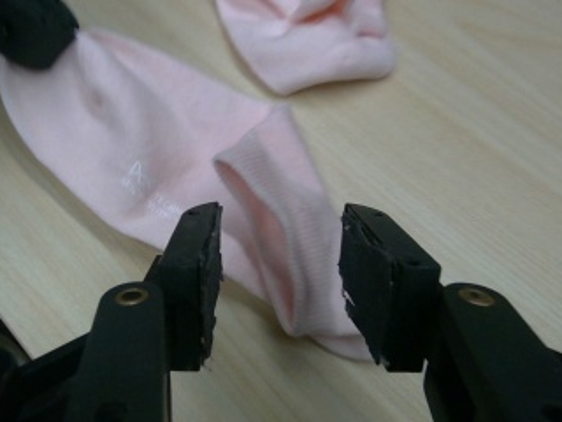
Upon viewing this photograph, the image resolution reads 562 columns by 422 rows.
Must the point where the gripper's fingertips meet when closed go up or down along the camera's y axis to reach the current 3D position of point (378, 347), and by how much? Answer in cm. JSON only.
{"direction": "down", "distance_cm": 2.0}

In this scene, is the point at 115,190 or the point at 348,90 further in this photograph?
the point at 348,90

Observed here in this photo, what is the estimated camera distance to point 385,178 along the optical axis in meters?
0.165

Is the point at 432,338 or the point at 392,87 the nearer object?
the point at 432,338

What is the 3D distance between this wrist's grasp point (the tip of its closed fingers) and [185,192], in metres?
0.047

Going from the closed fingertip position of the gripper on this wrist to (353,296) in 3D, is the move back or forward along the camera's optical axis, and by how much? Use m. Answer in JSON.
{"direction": "back", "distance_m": 0.026}

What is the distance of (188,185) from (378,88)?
101 millimetres

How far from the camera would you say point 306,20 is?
178mm

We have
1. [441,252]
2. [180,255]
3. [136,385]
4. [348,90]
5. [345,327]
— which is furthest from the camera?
[348,90]

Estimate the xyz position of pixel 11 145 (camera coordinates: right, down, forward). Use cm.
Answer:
(-11.5, -2.8, 15.3)

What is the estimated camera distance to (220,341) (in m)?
0.134

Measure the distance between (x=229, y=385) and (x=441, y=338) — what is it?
0.084 metres

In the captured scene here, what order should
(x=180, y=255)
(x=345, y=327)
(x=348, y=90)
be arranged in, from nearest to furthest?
(x=180, y=255), (x=345, y=327), (x=348, y=90)

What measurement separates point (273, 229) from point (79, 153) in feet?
0.289

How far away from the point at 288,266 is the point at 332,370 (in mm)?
54

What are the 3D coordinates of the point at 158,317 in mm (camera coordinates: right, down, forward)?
(-20, 17, 61)

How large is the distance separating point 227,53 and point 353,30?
0.059 m

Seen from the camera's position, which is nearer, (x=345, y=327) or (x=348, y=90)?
(x=345, y=327)

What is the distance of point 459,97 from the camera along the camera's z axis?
0.605ft

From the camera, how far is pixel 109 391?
48mm

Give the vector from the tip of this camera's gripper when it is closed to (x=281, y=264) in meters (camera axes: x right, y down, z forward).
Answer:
(0.001, 0.008, -0.008)

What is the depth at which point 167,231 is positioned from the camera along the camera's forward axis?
130mm

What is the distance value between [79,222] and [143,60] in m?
0.072

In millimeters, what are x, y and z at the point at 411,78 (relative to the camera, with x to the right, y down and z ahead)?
(61, -63, 186)

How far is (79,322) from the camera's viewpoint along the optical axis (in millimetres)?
131

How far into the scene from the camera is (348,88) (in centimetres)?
18.0

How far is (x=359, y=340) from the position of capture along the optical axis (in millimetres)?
136
